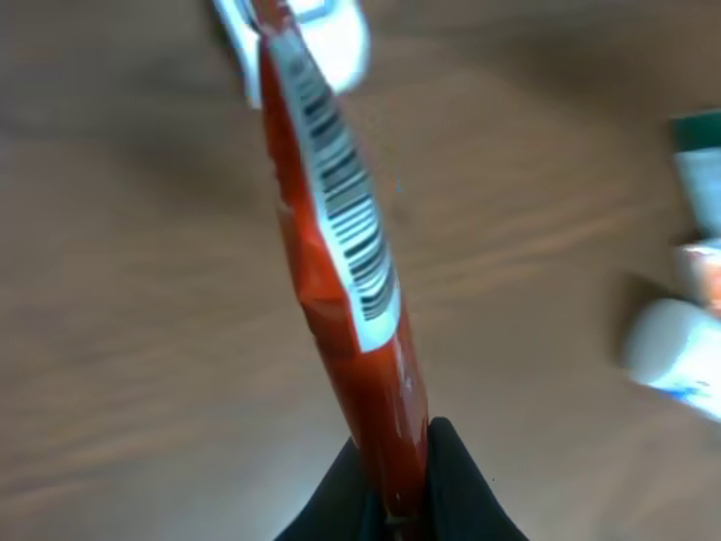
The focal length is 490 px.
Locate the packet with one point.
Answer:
(344, 257)

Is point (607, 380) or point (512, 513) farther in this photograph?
point (607, 380)

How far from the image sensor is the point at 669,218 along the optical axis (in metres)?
0.45

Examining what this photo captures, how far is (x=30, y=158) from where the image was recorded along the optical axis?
0.35 metres

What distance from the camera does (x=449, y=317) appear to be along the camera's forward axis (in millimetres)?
388

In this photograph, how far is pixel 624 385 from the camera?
408mm

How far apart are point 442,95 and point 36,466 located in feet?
1.32

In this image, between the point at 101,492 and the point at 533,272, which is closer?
the point at 101,492

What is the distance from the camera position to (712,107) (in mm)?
496

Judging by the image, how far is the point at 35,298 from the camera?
1.089 feet

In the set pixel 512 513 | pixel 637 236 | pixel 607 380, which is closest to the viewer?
pixel 512 513

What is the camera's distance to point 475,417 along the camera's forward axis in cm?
37.6

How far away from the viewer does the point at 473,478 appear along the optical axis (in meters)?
0.07

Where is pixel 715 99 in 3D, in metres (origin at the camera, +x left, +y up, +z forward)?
(-0.390, 0.187, 0.500)

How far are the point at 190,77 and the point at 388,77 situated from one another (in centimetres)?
15.9

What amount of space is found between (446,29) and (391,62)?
6.9 centimetres

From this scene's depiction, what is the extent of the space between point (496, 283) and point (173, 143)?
0.898ft

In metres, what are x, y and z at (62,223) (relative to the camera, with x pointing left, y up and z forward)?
(0.200, 0.032, 0.344)
